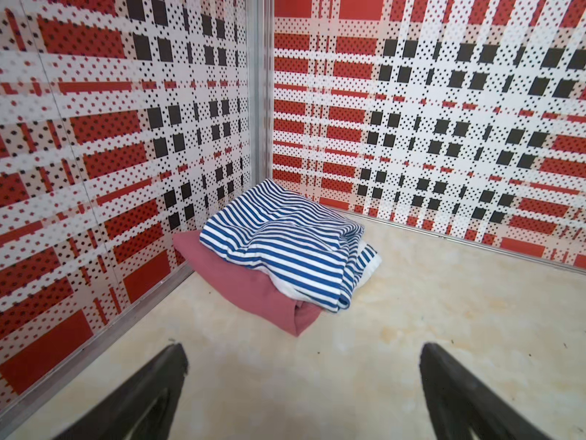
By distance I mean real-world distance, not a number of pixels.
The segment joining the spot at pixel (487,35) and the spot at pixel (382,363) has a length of 43.8 cm.
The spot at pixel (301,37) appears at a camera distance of 43.3 cm.
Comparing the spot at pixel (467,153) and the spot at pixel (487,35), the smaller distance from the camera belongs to the spot at pixel (487,35).
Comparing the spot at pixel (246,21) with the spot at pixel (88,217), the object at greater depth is the spot at pixel (246,21).
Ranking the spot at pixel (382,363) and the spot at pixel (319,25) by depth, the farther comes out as the spot at pixel (319,25).
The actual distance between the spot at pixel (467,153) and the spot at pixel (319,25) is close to 32.8 cm.
